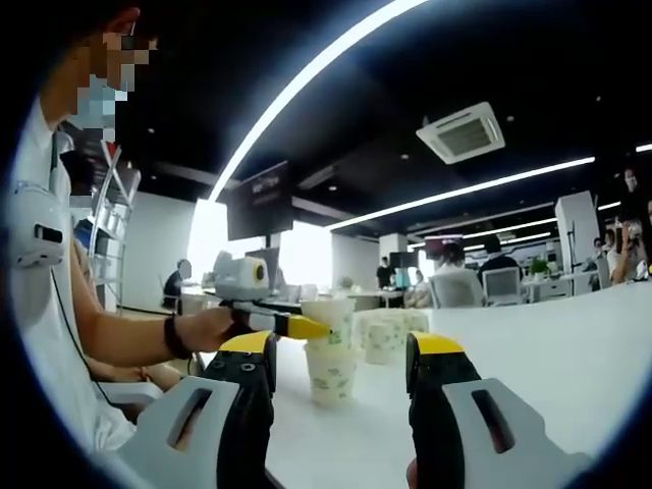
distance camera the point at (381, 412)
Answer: around 8.0 in
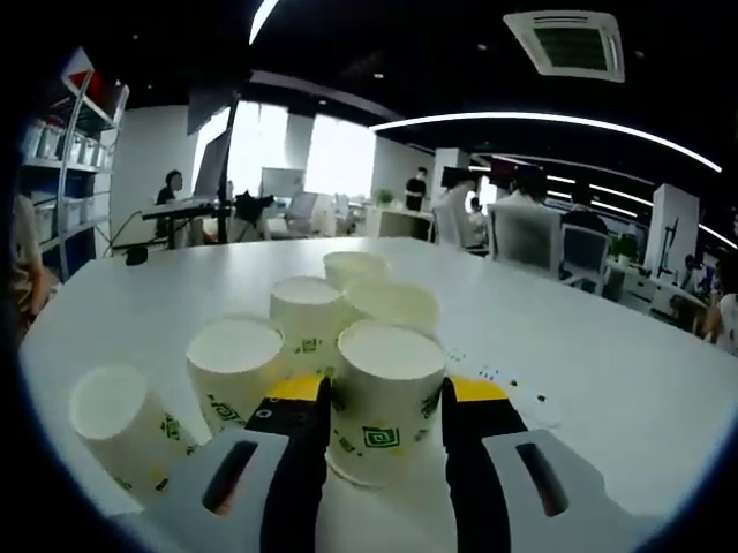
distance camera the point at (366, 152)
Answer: around 210.4 in
